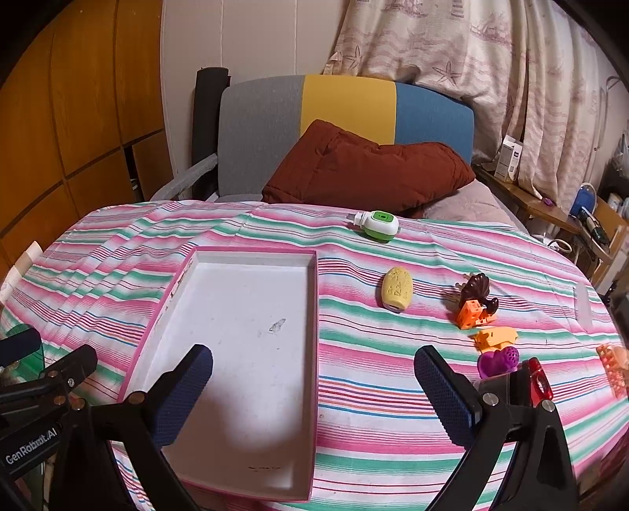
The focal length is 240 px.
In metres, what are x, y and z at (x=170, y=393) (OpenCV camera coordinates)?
(-0.049, 0.041, 0.066)

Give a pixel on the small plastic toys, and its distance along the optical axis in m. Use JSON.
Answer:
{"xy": [478, 305], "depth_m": 0.259}

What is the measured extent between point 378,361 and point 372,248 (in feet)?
0.682

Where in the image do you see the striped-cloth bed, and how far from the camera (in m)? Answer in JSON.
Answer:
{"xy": [393, 397], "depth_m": 0.209}

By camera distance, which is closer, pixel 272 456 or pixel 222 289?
pixel 272 456

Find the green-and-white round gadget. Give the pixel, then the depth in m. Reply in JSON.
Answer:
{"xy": [379, 224], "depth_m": 0.385}

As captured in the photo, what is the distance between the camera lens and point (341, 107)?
781 mm

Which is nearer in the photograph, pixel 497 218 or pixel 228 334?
pixel 228 334

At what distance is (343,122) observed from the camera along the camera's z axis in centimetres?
80.8

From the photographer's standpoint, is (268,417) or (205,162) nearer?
(268,417)

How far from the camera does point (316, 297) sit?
0.900 ft

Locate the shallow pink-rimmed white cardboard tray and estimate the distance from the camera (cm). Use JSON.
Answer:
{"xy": [252, 315], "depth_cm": 28.1}

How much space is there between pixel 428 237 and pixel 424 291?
0.506 ft

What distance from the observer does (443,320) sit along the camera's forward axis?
0.286 m

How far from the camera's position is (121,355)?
0.735 ft

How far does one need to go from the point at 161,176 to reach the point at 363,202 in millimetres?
1263

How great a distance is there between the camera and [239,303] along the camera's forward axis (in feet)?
0.960

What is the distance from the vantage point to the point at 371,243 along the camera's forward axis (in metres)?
0.405

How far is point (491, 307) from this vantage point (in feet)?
0.824

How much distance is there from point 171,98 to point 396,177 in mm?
1364

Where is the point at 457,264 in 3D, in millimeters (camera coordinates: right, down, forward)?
(255, -18, 373)
